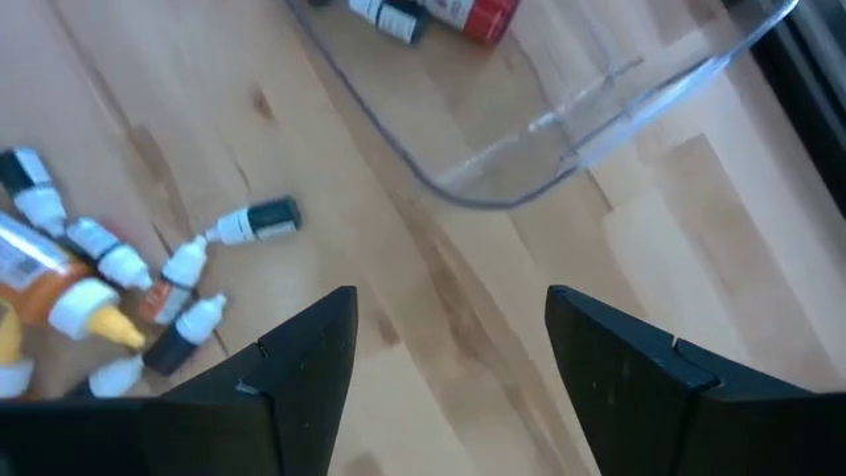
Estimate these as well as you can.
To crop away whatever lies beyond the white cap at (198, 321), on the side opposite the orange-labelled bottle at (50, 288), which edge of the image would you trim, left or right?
right

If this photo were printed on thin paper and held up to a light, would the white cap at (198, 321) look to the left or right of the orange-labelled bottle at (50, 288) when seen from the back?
left

